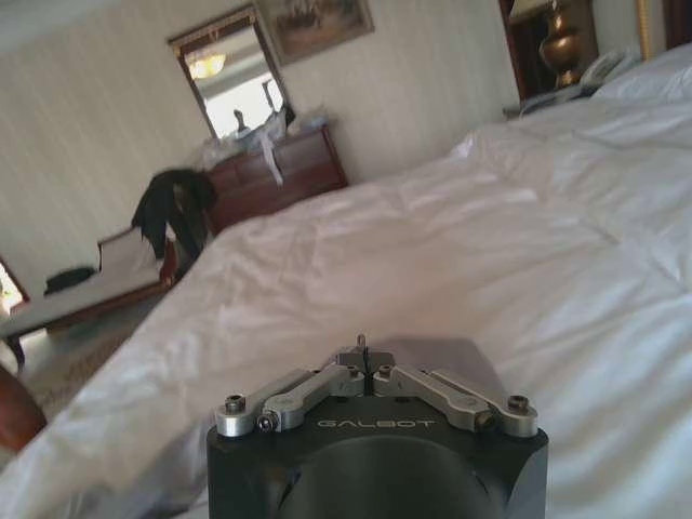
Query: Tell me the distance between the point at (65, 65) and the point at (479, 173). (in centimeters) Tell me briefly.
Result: Estimated: 371 cm.
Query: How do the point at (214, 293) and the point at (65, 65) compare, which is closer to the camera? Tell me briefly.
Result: The nearer one is the point at (214, 293).
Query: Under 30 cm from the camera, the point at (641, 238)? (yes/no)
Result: No.
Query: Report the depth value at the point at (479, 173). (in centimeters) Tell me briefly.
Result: Approximately 129 cm.
